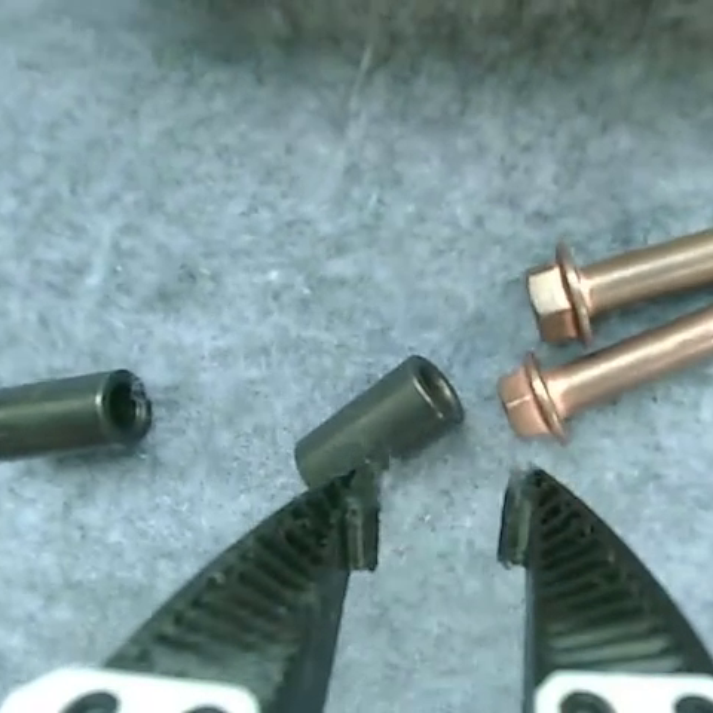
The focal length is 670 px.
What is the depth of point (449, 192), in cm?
13.5
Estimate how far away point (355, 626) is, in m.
0.165
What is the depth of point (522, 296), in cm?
13.8
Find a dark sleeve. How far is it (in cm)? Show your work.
Location: (379, 424)
Edge pixels: (308, 485), (447, 381)
Apparent size = √((447 − 308)² + (485 − 381)²) = 174 px
Physical size ≈ 3.9 cm
Depth = focal length × physical size ÷ apparent size = 670 × 3.9 ÷ 174 = 15.0 cm
